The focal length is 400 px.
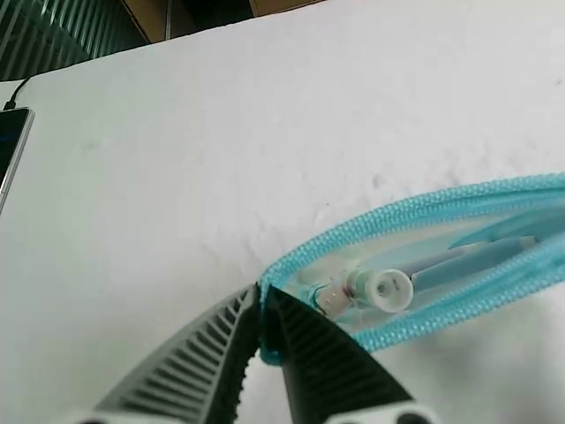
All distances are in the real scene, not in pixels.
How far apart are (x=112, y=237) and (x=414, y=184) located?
242 mm

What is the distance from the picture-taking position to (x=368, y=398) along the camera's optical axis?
82 mm

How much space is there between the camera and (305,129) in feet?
1.06

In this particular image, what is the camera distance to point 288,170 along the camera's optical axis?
318 millimetres

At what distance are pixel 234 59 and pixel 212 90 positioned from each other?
0.03m

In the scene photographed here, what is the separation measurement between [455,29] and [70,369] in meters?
0.40

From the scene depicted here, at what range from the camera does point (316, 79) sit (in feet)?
1.09

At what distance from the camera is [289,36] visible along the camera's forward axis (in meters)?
0.34

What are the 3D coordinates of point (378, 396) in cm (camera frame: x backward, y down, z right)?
(-8.3, 3.9, 2.2)

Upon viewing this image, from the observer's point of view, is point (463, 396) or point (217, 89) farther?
point (217, 89)

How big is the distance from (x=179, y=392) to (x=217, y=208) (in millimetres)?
242

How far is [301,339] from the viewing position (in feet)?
0.34

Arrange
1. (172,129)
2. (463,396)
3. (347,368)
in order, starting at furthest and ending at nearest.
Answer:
(172,129) → (463,396) → (347,368)

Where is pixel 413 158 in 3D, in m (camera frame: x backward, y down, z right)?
(-0.304, -0.036, 0.106)

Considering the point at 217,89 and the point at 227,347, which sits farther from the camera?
the point at 217,89

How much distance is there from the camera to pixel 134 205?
0.33m

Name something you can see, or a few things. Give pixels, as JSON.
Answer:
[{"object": "phone", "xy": [11, 146]}]

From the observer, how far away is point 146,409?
7.7 centimetres
